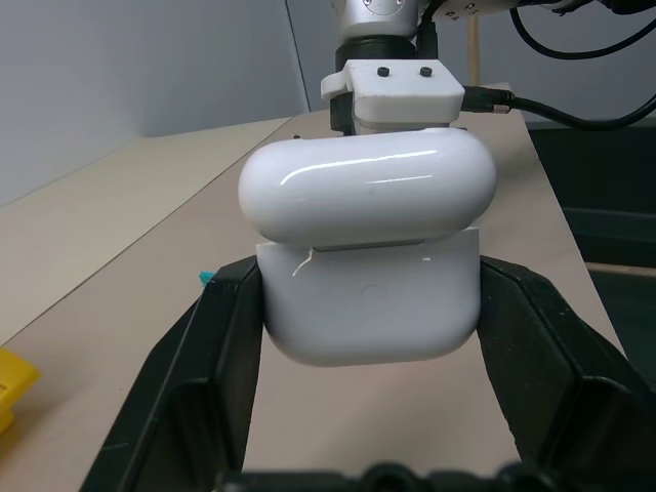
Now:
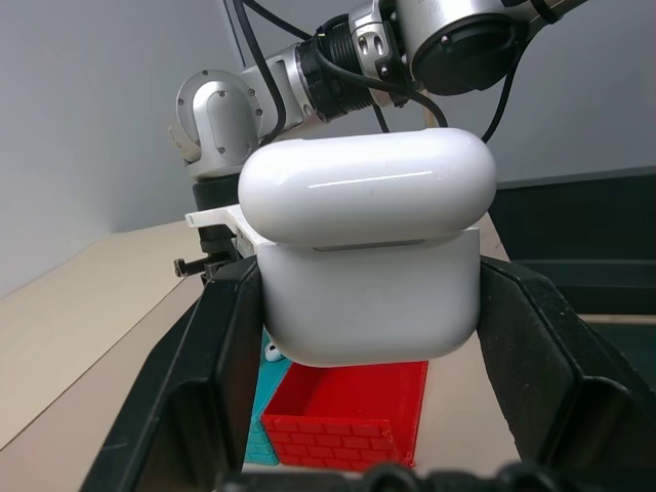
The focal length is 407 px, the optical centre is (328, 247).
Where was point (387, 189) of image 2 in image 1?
moved
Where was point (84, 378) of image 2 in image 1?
[127, 247]
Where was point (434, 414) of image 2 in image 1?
hidden
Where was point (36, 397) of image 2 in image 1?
[83, 260]
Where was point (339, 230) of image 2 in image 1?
moved
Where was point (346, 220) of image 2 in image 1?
moved
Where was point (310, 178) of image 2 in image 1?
moved
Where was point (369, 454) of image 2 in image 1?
hidden
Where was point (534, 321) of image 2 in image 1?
on the gripper
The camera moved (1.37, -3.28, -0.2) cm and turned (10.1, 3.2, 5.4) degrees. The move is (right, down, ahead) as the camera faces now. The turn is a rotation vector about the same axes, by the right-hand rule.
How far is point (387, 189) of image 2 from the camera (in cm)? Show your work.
In image 1: it moved, so can't triangulate
Depth by eye ≈ 7.3 cm
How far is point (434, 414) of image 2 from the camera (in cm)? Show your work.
In image 1: hidden, so can't triangulate
Depth by eye ≈ 21.0 cm
